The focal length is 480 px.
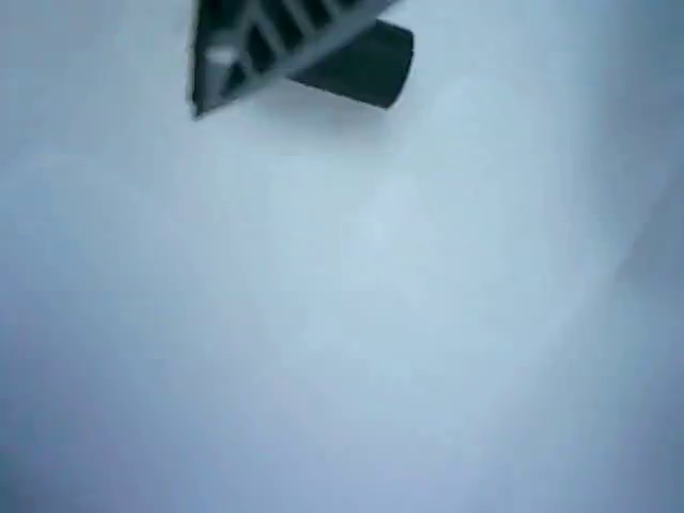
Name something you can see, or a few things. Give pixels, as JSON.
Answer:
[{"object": "sleeve", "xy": [364, 64]}]

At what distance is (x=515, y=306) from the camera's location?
0.228 meters
